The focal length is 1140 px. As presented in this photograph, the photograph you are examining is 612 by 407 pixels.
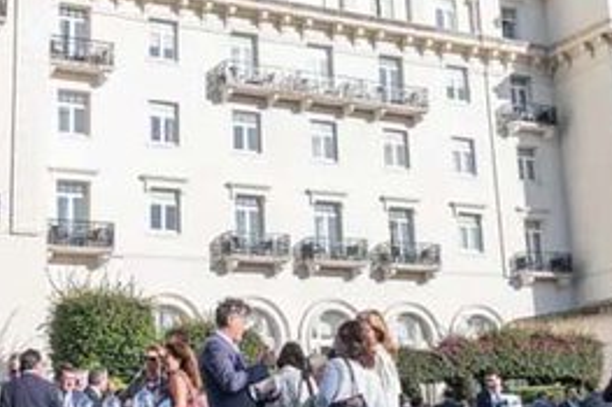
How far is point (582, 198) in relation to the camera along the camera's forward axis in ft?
122

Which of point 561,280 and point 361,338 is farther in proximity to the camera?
point 561,280

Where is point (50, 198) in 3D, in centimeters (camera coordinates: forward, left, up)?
(2817, 637, 10)

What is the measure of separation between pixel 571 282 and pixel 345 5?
11.2 meters

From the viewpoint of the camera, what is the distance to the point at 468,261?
114 feet

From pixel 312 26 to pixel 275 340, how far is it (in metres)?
9.27

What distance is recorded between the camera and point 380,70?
34.8 meters

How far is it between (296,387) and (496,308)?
2416 centimetres

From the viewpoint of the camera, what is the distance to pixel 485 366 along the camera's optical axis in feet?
98.9

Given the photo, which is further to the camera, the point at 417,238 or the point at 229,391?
the point at 417,238

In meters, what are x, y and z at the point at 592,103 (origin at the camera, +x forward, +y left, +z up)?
(37.13, -9.06, 3.22)

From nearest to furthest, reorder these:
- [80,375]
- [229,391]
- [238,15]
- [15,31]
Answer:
[229,391]
[80,375]
[15,31]
[238,15]

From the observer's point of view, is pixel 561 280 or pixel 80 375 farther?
pixel 561 280

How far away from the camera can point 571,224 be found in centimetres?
3755

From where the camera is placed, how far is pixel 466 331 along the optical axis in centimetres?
3388

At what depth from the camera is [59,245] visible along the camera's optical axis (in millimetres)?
27456

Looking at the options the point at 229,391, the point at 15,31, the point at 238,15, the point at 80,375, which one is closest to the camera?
the point at 229,391

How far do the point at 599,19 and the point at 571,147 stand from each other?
4.20 metres

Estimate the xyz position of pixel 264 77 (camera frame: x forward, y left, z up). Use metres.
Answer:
(32.02, 1.18, 3.54)

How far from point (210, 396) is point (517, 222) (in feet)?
94.4

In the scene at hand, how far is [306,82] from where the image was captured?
32692mm

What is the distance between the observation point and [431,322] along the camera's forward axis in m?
33.4

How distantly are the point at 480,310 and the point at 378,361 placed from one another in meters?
26.1
